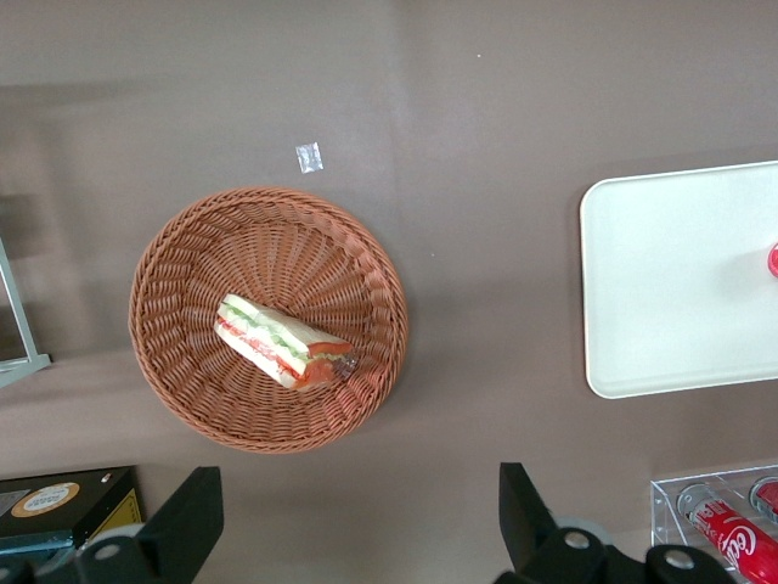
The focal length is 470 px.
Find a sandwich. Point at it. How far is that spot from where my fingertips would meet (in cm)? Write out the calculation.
Where the fingertips would meet: at (357, 450), depth ~ 16.3 cm
Sandwich: at (281, 342), depth ~ 46.0 cm
Ahead = object depth - fingertip depth = 46.0 - 16.3 = 29.7 cm
Right of the fingertips ~ -9.7 cm
Down from the fingertips ~ -1.0 cm
Straight-line distance = sqrt(ahead**2 + right**2 + down**2) = sqrt(29.7**2 + (-9.7)**2 + (-1.0)**2) = 31.3 cm
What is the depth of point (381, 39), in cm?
50.6
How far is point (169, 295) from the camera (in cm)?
52.4
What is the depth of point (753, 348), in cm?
57.9
